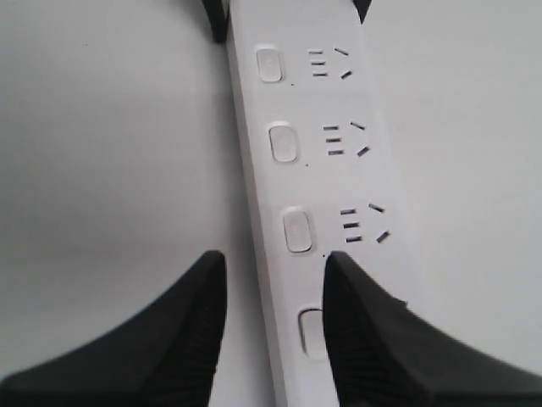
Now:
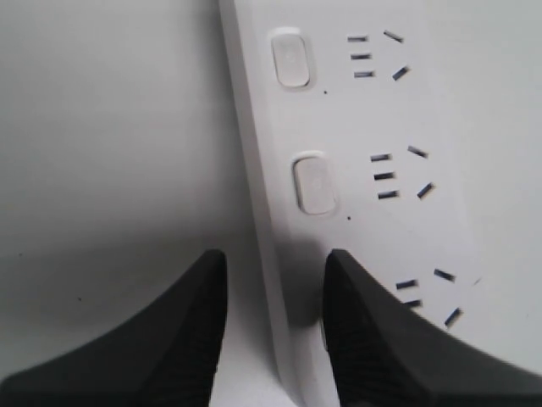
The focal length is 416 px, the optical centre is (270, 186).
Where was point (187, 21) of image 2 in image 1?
[216, 195]
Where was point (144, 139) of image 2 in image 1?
hidden
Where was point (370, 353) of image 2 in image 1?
on the gripper
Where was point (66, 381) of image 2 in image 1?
on the gripper
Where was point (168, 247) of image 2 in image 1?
hidden
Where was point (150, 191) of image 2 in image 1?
hidden
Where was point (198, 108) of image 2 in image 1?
hidden
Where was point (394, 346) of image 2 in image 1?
on the gripper
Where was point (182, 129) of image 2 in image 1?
hidden
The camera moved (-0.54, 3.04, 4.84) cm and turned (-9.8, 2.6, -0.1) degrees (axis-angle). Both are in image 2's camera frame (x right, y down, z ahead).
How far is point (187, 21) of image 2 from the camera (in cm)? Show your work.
In image 1: (216, 195)
Lens distortion: small
With the camera's turn undone = (216, 195) rotated by (9.8, -2.6, 0.1) degrees = (196, 123)
Shift in y = 123 - 21 = 102 px
Pixels from centre = 123 - 186 = -63 px
Depth = (focal length * move down - pixels from centre * move ahead) / shift = (416 * 3.04 - (-63) * 4.84) / 102 = (1264.64 - (-304.92)) / 102 = 1569.56 / 102 = 15.4 cm
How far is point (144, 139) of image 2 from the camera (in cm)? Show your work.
In image 1: hidden, so can't triangulate
Depth ~ 14.6 cm
